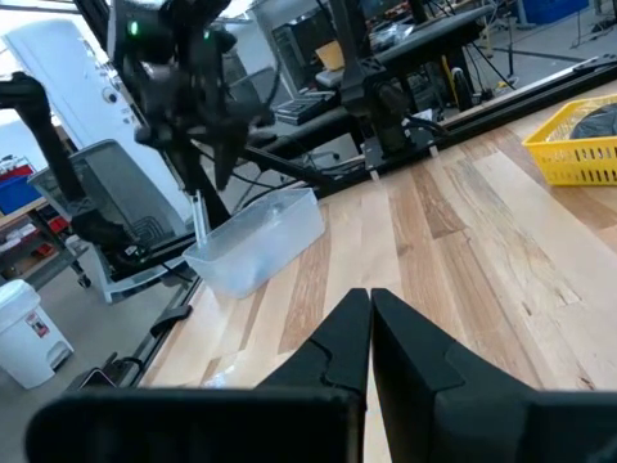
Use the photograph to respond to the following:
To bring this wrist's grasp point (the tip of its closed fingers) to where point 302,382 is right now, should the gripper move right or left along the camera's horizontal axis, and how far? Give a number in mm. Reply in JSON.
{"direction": "left", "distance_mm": 17}

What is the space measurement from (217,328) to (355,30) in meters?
0.488

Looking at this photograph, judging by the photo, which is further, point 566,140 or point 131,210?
point 131,210

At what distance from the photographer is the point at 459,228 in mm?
455

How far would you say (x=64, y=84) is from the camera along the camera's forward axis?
3.525m

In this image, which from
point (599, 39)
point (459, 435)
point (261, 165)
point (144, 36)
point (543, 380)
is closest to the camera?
point (459, 435)

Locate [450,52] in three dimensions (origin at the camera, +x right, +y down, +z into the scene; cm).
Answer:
(39.8, -50.2, 114.6)

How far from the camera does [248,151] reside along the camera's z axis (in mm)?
753

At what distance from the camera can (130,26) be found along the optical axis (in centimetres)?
47.2

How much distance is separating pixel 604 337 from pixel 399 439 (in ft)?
0.838

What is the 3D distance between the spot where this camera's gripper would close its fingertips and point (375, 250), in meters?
0.398

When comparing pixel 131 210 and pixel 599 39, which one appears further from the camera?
pixel 599 39

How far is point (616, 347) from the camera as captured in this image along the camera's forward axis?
0.815ft

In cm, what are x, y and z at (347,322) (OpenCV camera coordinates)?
(0.8, 1.8, 8.1)

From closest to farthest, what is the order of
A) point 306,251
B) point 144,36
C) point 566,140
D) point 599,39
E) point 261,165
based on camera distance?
point 566,140, point 144,36, point 306,251, point 261,165, point 599,39

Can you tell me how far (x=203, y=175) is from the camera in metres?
0.775

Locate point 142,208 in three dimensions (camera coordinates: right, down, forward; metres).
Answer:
(-0.801, -0.108, 2.050)

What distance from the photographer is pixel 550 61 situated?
338.5 cm

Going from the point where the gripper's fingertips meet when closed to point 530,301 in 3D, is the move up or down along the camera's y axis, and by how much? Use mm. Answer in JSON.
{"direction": "down", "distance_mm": 36}

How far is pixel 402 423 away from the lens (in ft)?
0.238

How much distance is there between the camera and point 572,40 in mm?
3603

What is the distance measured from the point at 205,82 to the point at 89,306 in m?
3.471

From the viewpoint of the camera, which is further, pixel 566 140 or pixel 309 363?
pixel 566 140

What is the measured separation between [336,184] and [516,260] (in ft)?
1.389

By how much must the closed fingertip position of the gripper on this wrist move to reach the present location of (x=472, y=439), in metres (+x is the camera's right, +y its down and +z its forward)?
(0.002, 0.004, -0.063)

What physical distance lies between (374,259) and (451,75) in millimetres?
1429

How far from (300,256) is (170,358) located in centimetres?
20.8
